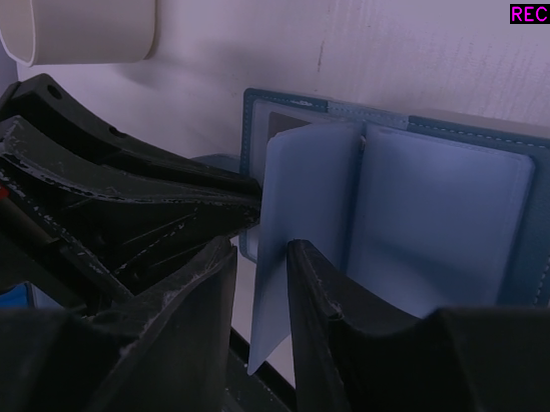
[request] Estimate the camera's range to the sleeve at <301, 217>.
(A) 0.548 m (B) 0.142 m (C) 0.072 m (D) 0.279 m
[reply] (B)
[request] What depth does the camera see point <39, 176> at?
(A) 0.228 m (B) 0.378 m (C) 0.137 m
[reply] (C)
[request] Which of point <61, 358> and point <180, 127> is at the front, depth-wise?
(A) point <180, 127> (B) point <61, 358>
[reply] (B)
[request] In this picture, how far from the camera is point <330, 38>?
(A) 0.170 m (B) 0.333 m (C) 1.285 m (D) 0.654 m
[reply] (A)
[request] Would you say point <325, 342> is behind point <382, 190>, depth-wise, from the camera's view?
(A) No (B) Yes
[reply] (A)
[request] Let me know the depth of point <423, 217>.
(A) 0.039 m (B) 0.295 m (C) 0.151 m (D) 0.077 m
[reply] (C)
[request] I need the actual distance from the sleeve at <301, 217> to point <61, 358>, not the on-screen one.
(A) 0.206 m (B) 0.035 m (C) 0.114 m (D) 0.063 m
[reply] (C)
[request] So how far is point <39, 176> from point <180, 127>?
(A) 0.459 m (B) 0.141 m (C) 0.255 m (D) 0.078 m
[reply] (B)
